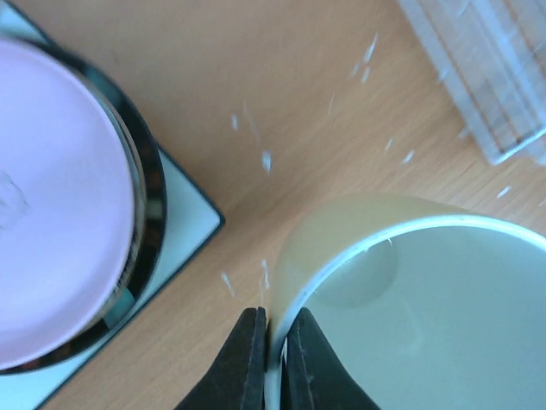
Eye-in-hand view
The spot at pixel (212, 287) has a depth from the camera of 257 millimetres.
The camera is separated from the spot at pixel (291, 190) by 258 millimetres.
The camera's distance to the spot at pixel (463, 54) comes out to 260 millimetres.
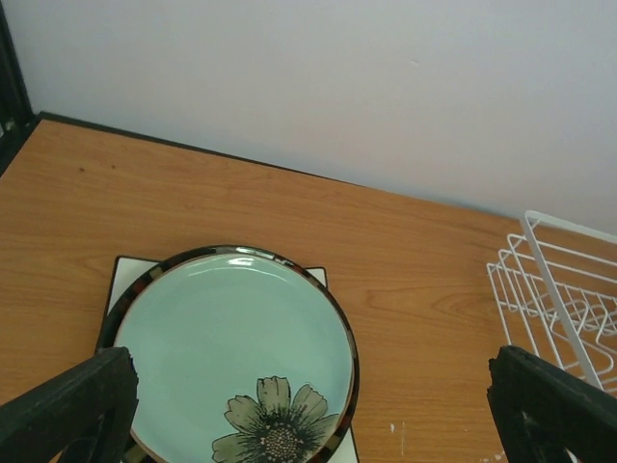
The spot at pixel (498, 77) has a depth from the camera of 465 millimetres.
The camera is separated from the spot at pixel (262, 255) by 383 millimetres.
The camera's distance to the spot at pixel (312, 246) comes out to 473 millimetres.
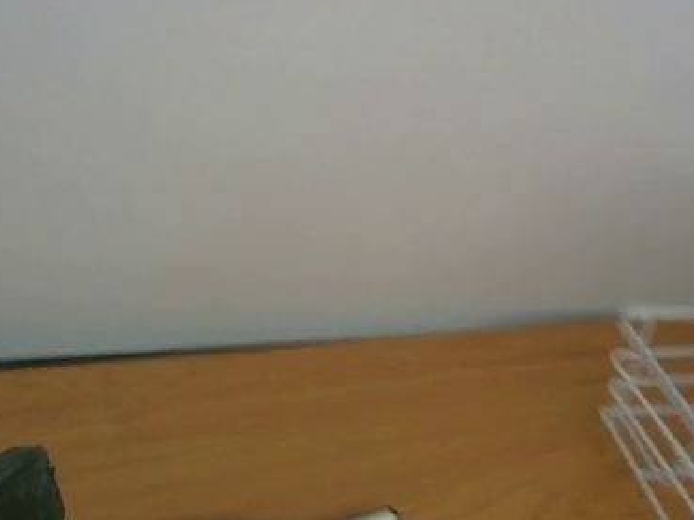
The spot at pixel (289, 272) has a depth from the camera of 602 millimetres.
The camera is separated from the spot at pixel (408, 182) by 578 millimetres.
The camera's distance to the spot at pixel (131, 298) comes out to 579 millimetres.
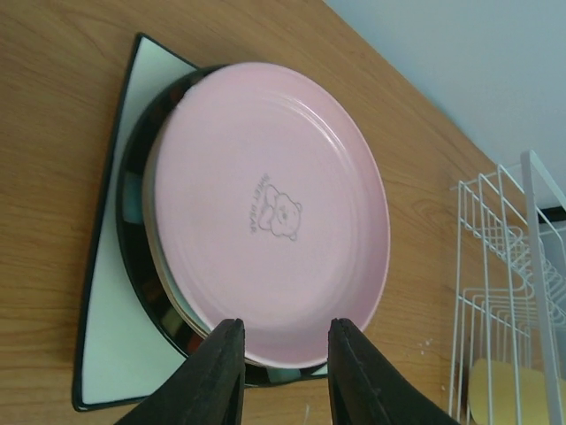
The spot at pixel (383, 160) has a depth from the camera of 422 millimetres.
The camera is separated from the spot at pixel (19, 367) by 166 millimetres.
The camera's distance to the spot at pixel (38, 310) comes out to 175 millimetres.
